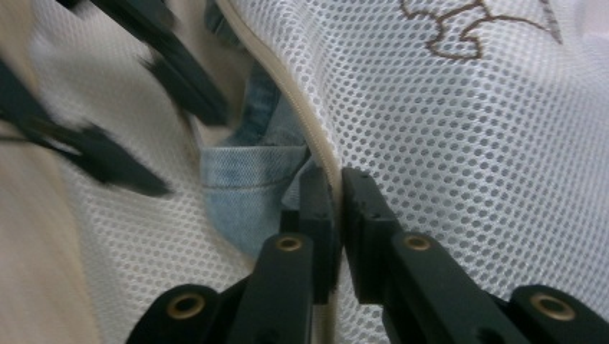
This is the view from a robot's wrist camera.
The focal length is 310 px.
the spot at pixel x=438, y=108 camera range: 4.4 inches
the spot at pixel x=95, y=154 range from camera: 4.6 inches
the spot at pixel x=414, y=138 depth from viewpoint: 4.4 inches
